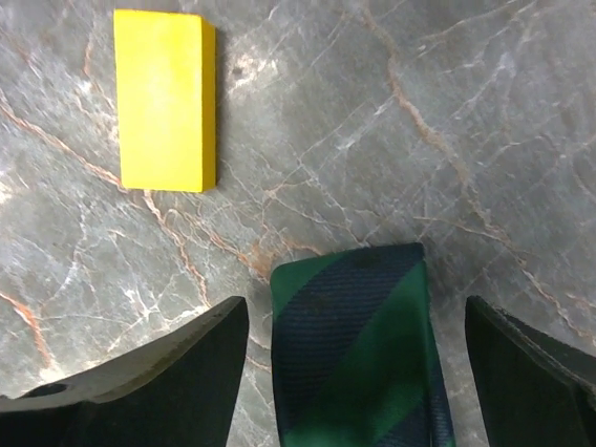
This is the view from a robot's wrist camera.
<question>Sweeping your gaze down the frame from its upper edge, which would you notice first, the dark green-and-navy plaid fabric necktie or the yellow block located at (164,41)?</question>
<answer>the yellow block</answer>
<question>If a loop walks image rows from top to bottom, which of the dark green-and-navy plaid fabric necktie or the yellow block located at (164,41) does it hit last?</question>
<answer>the dark green-and-navy plaid fabric necktie</answer>
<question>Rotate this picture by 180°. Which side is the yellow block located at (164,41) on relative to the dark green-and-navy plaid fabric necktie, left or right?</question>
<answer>right</answer>
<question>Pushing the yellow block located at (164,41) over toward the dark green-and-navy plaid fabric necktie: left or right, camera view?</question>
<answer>right</answer>
